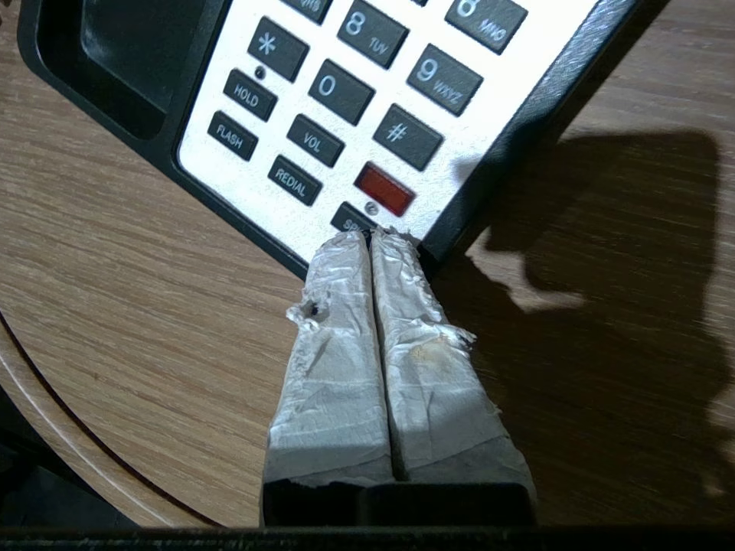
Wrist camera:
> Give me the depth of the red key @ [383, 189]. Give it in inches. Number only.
4.7
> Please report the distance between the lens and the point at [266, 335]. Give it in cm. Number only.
17.5
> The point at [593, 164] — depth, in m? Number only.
0.137
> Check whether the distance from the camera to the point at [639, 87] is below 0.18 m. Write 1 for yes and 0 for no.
1
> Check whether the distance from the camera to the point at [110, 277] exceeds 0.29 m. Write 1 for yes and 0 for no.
0
